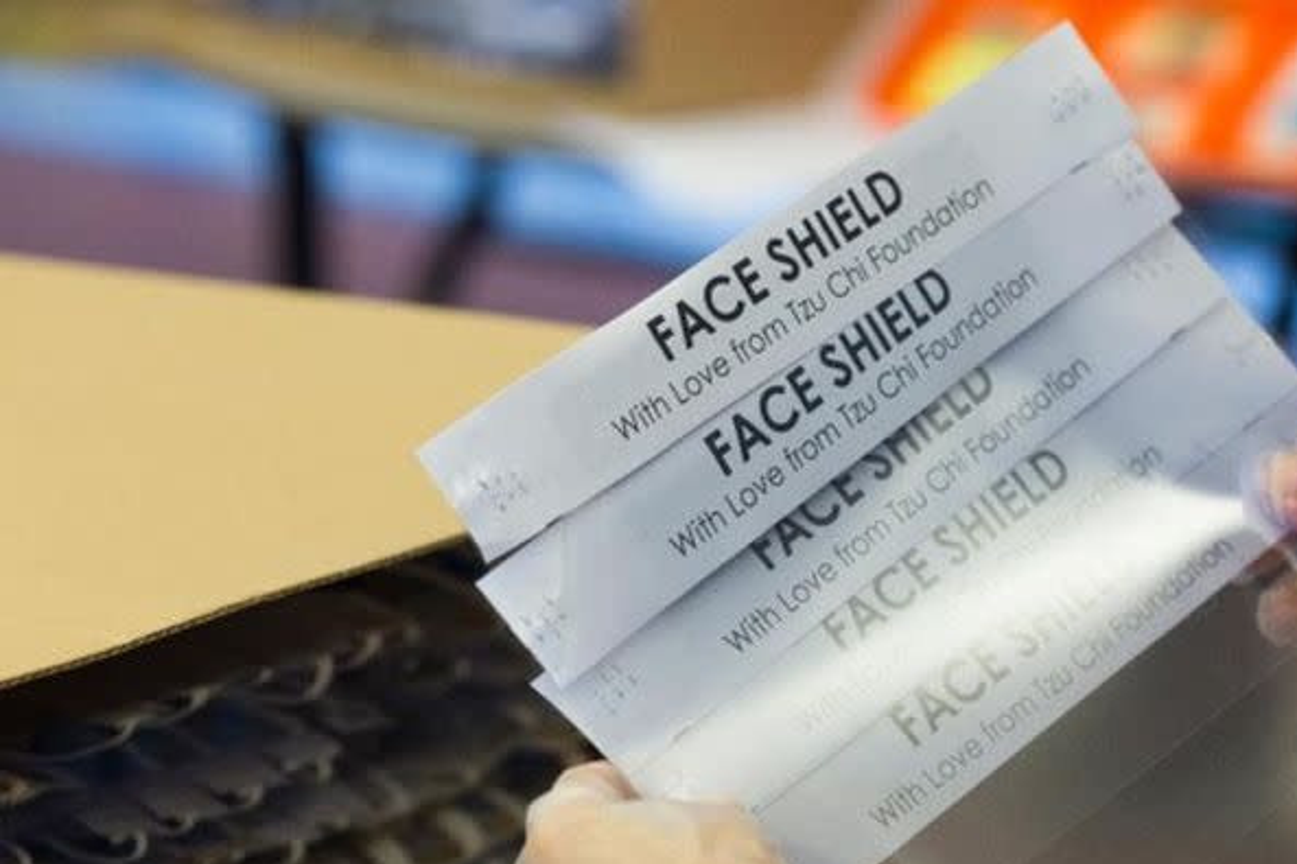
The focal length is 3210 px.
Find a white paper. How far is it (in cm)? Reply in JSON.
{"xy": [775, 294], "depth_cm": 135.9}
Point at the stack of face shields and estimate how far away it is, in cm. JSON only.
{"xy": [882, 473], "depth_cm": 139.3}
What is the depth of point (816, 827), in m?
1.354
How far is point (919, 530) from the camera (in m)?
1.395
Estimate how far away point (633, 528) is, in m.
1.335
